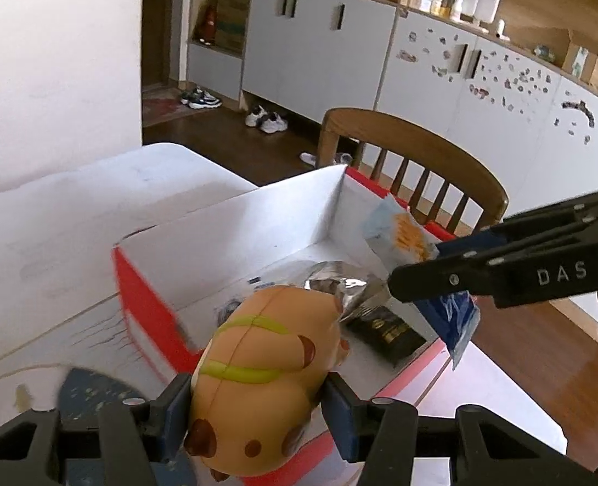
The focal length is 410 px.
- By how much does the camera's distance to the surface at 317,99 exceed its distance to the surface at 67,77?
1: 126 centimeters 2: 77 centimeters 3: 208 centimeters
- 1
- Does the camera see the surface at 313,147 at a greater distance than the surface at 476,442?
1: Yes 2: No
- 1
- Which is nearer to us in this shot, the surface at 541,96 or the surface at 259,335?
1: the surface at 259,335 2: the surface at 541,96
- 1
